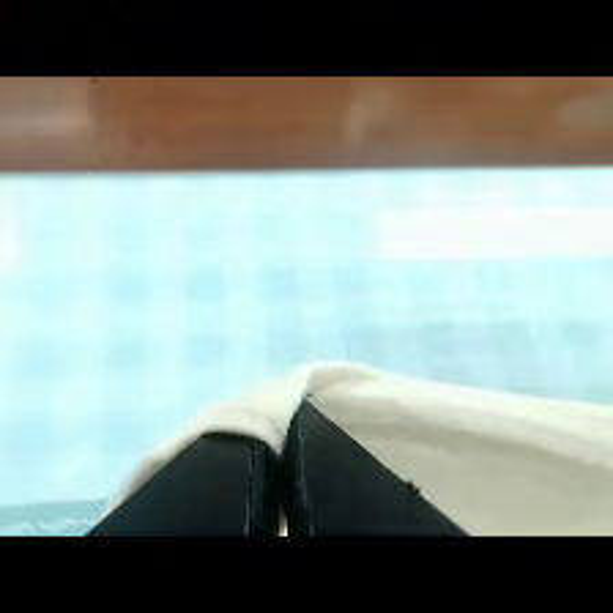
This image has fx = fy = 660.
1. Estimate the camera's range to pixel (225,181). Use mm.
732
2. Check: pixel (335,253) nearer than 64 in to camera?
Yes
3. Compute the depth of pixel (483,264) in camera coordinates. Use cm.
72
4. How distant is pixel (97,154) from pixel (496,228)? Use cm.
45
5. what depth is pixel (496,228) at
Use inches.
29
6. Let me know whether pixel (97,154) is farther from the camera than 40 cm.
Yes
